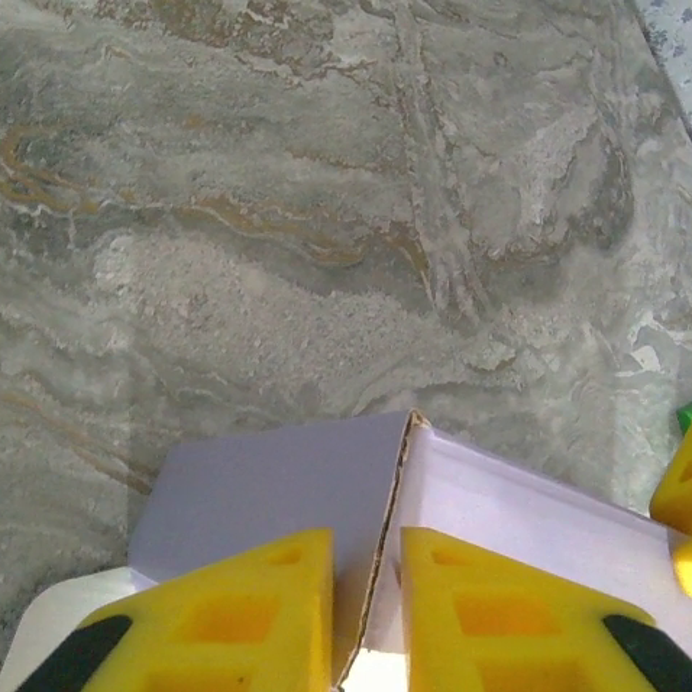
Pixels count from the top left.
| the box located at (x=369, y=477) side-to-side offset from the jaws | right 1 millimeter |
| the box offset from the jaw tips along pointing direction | 12 millimeters |
